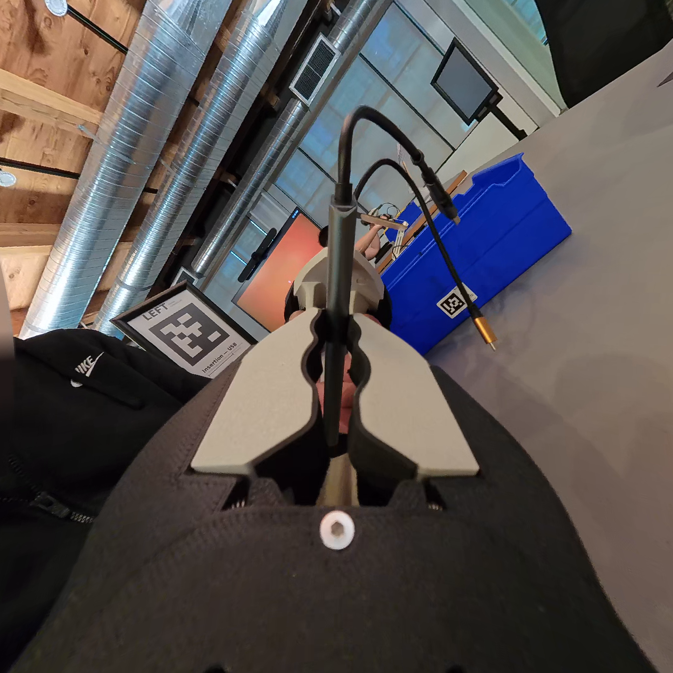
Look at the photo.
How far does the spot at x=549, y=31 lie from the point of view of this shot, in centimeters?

102.6 centimeters

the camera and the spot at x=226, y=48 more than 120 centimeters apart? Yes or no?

yes

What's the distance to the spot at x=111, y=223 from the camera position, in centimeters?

271.6 centimeters

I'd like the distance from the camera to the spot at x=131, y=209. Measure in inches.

109.9 inches

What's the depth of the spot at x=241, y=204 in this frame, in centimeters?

444.1 centimeters

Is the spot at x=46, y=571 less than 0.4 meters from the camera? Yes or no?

yes

